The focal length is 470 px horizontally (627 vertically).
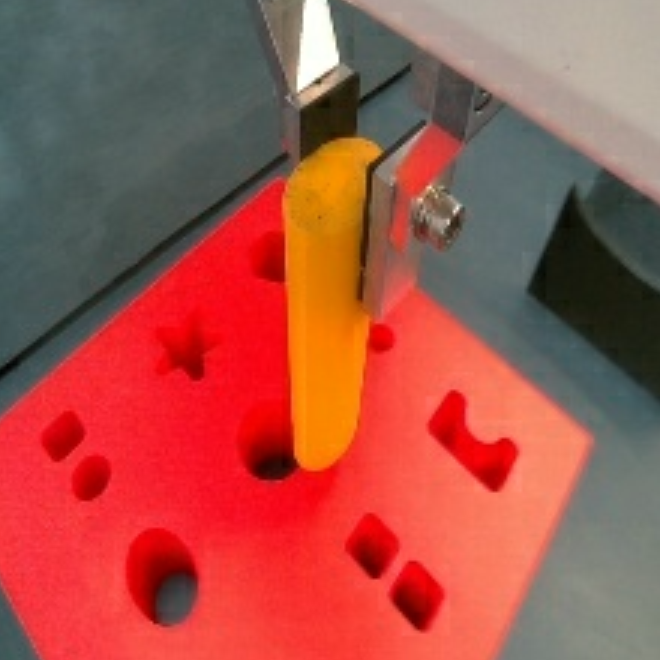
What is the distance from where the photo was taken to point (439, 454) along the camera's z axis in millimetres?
234

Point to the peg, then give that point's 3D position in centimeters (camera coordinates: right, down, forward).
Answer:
(331, 313), at (0.0, -0.4, 13.9)

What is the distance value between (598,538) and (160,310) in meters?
0.27

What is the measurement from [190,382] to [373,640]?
13.1 cm

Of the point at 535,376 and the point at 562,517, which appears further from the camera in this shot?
the point at 535,376

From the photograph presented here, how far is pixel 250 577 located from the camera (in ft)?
0.66

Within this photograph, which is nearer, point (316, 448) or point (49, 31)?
point (316, 448)

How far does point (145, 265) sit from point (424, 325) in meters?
0.21

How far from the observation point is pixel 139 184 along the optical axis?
0.34 metres

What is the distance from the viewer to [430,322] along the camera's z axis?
0.27 meters

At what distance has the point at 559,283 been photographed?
0.34 m

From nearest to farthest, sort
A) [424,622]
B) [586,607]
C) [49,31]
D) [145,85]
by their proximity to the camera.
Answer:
[424,622], [586,607], [49,31], [145,85]

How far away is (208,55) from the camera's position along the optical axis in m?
0.37

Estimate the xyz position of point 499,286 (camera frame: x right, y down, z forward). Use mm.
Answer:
(128, -24, 359)

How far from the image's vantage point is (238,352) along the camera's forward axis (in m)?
0.26

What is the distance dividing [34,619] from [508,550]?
20.7cm

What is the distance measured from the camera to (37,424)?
23.0cm

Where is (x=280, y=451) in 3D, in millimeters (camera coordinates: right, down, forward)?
(-29, 53, 271)
